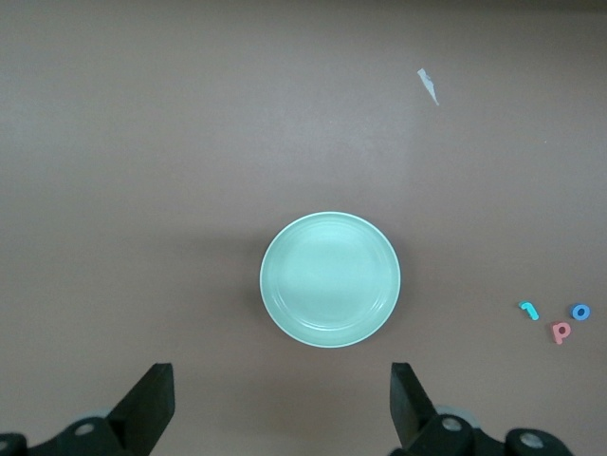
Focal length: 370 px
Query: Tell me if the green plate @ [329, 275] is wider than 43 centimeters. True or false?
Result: false
